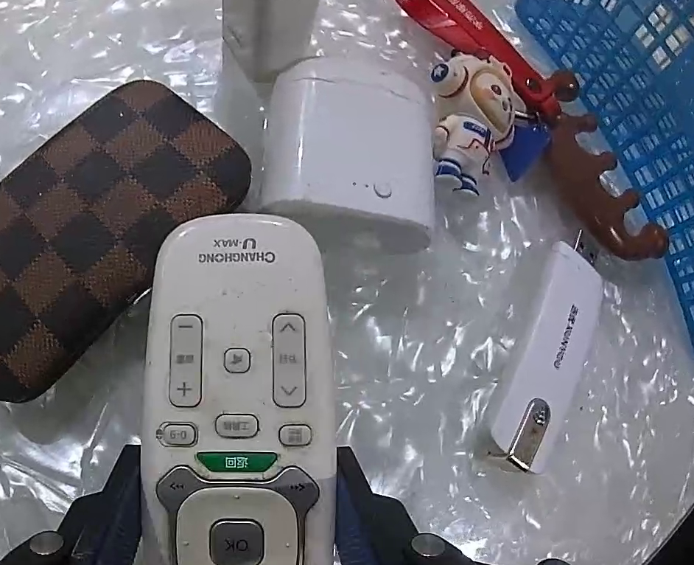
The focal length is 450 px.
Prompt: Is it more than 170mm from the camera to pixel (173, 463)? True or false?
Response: false

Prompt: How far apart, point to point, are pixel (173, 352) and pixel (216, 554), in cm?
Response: approx. 5.0cm

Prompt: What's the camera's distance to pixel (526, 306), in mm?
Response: approx. 166mm

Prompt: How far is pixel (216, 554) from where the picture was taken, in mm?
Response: approx. 88mm

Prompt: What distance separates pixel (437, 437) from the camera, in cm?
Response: approx. 14.3cm

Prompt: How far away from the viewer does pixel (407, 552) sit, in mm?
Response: approx. 72mm

